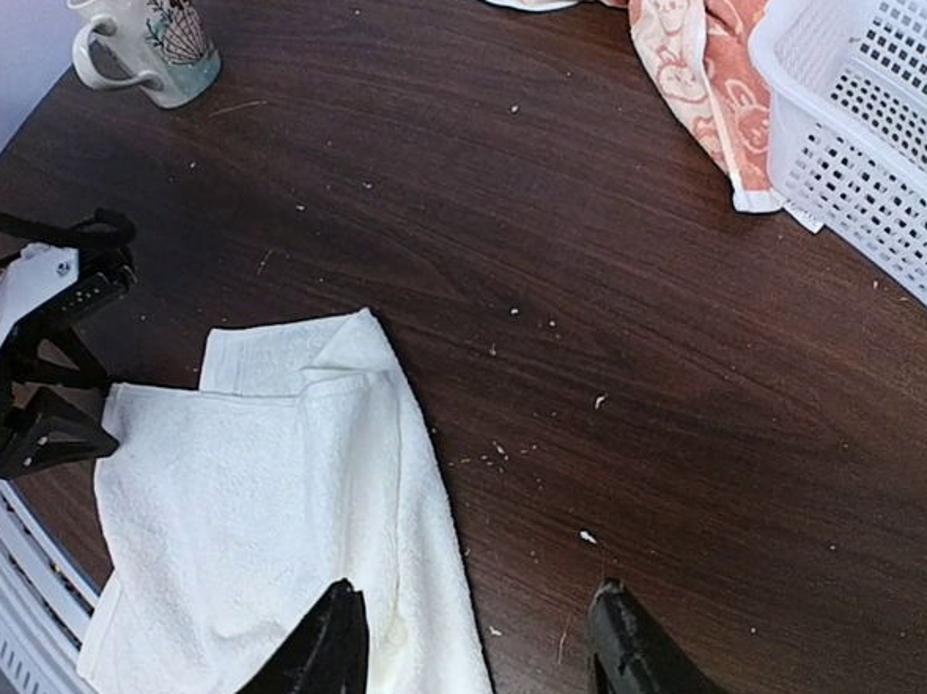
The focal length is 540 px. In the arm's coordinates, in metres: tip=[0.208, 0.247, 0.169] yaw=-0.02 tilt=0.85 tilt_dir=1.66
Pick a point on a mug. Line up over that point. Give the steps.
Mug: at (134, 2)
Going straight down, the gripper lands at: (518, 572)
Error right in the image: about -0.252 m
Error up in the image: about 0.357 m
Image right, in the arm's axes = (cos(yaw), sin(yaw)) = (cos(-0.02), sin(-0.02)) = (1.000, -0.020)
Image up, in the arm's axes = (-sin(yaw), cos(yaw)) = (0.020, 1.000)
Move = error right * image right + error up * image up = -0.252 * (1.000, -0.020) + 0.357 * (0.020, 1.000) = (-0.245, 0.362) m
Target = tip + move = (0.208, 0.247) + (-0.245, 0.362) = (-0.037, 0.609) m
Distance to move = sqrt((-0.245)^2 + 0.362^2) = 0.437 m
Lined up already (within 0.02 m)? 0.437 >= 0.02, so no
